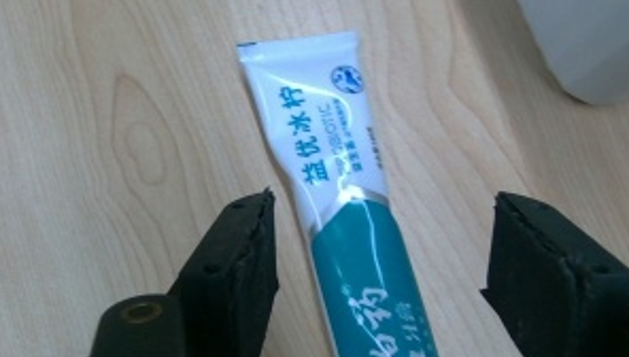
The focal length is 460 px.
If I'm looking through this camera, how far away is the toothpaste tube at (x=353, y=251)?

roughly 15 centimeters

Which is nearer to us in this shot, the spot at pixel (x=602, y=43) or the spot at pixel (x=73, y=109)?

the spot at pixel (x=602, y=43)

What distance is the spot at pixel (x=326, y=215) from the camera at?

roughly 15 centimeters

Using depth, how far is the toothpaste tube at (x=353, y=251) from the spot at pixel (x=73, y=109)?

roughly 12 centimeters

